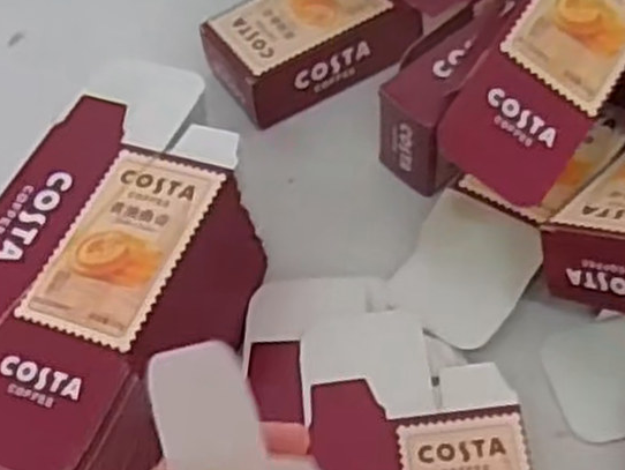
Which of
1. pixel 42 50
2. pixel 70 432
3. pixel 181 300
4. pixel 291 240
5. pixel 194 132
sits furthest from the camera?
pixel 42 50

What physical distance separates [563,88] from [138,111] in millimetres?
184

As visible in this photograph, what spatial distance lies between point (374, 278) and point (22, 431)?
0.17 m

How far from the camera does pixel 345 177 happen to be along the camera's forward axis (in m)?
0.47

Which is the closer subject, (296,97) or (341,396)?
(341,396)

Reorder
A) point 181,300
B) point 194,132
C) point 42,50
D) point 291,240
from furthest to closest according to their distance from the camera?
point 42,50, point 291,240, point 194,132, point 181,300

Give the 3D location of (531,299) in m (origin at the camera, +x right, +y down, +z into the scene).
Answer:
(0.100, 0.030, 0.417)

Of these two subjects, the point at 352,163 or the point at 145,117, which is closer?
the point at 145,117

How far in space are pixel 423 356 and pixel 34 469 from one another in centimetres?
16.4

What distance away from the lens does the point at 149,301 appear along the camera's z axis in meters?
0.35

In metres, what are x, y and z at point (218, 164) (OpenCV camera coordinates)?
(-0.039, -0.029, 0.382)

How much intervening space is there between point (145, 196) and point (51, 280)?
50 millimetres

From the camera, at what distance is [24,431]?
0.33 m

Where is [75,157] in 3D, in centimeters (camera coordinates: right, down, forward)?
(-10.1, -3.3, 39.3)

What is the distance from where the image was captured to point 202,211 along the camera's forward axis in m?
0.37

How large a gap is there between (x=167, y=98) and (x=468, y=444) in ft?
0.65

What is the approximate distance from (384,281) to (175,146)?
11.2 centimetres

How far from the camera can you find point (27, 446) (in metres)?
0.32

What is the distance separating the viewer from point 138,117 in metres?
0.40

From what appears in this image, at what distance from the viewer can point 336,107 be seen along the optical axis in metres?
0.49

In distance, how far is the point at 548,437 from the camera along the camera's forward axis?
1.266 feet

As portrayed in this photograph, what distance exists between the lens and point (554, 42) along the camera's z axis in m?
0.39

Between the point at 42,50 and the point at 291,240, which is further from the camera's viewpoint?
the point at 42,50
